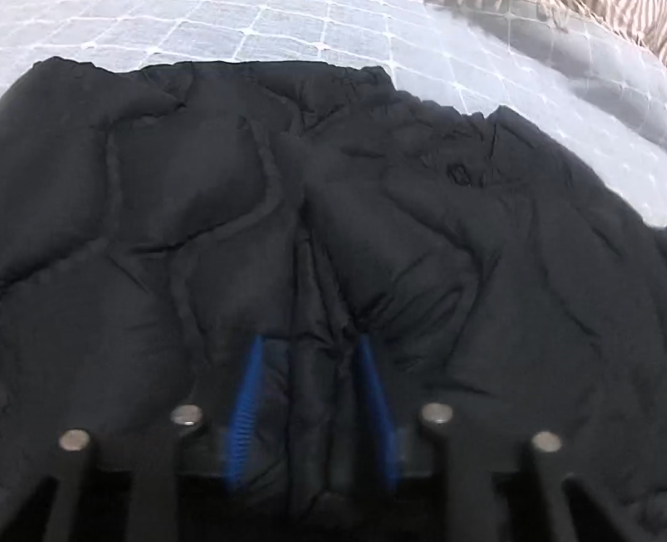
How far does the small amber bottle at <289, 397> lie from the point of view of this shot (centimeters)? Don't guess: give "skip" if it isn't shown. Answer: skip
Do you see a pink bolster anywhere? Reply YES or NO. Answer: NO
